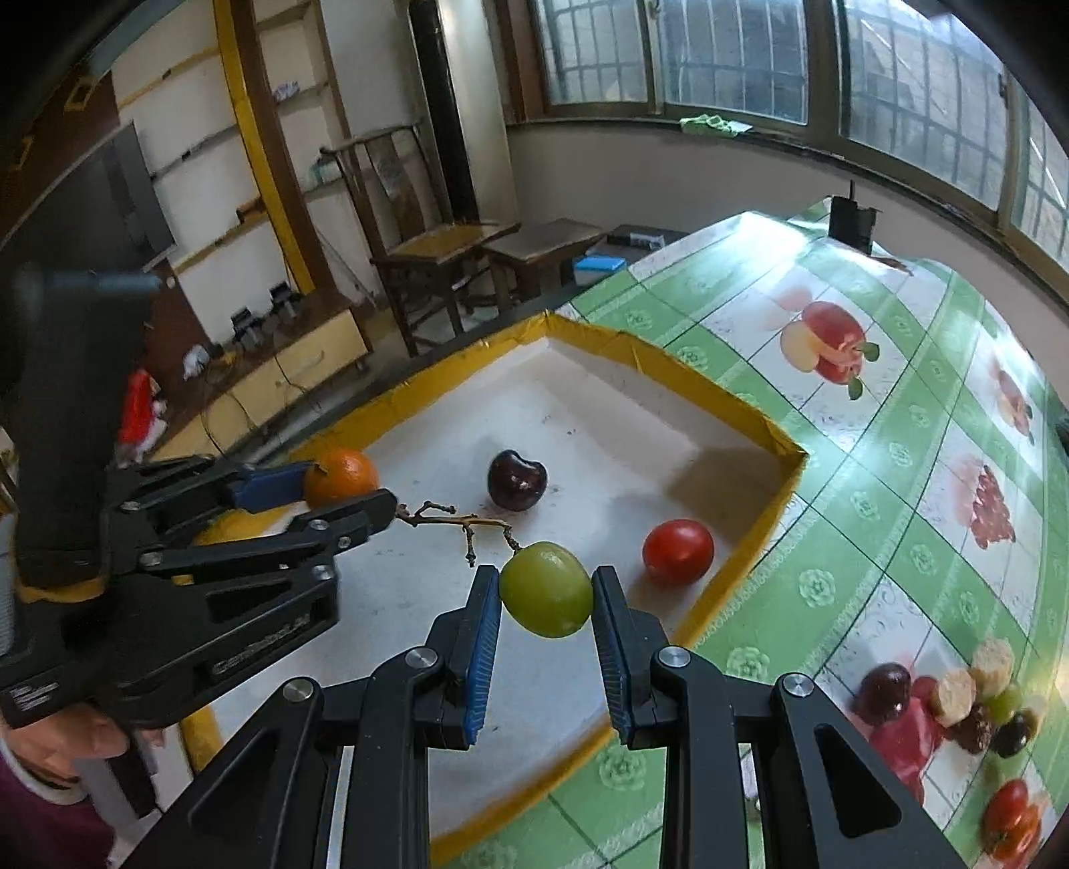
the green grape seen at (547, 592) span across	28 mm
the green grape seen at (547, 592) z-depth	107 mm
